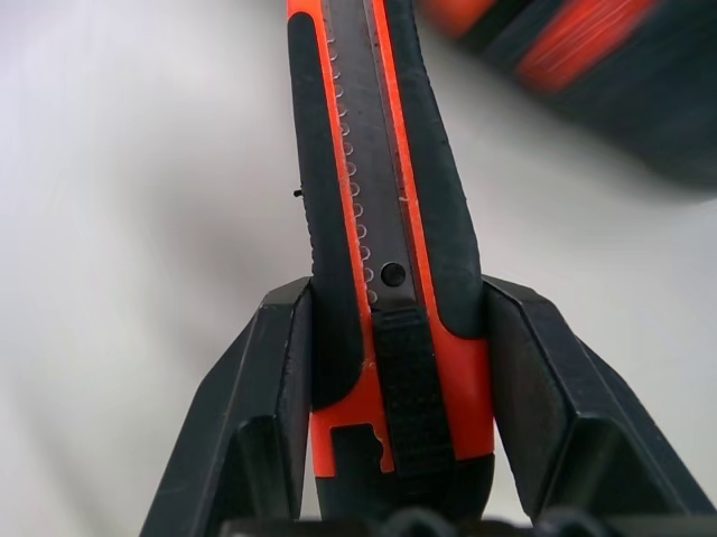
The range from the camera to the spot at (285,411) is 6 centimetres.
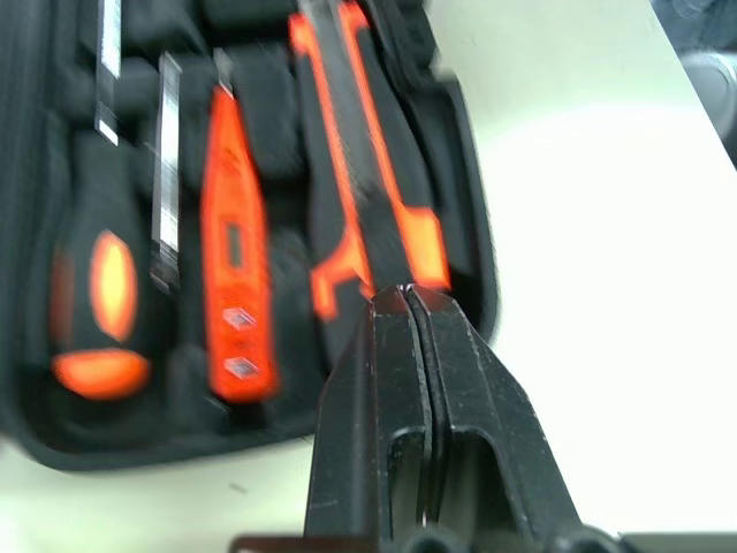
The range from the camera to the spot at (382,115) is 15 centimetres.
